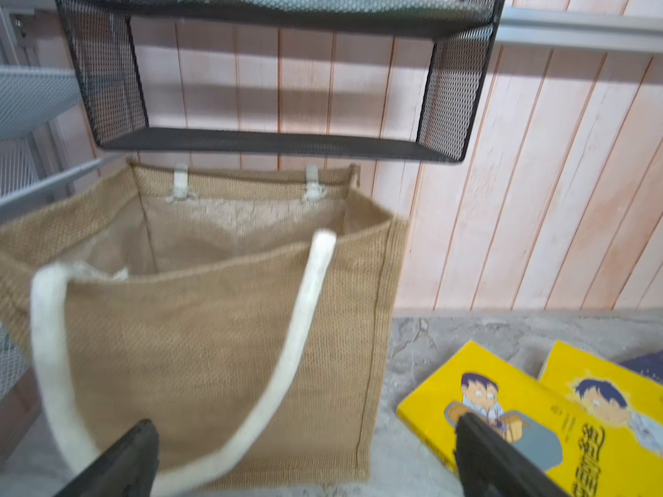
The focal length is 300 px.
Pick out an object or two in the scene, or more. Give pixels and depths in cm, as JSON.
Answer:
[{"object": "canvas bag", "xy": [209, 353], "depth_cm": 18.5}]

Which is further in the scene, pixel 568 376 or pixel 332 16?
pixel 568 376

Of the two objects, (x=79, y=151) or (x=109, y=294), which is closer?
(x=109, y=294)

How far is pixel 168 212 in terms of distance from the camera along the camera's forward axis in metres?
0.296

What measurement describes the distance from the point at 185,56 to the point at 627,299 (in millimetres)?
789

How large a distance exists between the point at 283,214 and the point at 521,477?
0.906 feet

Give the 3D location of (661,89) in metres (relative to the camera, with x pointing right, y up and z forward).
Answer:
(0.435, 0.198, 0.446)

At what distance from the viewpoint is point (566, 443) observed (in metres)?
0.305

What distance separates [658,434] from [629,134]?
364 mm

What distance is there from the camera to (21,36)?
29.7cm

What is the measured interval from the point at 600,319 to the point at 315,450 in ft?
1.718

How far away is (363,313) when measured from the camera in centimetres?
20.4

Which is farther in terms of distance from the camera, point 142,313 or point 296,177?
point 296,177

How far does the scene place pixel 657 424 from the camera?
336 millimetres

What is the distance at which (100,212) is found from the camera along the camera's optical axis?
8.58 inches

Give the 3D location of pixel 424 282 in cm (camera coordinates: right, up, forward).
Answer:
(15.2, -5.4, 51.7)

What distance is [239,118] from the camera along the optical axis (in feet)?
1.249

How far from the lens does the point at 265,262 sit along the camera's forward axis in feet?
0.564
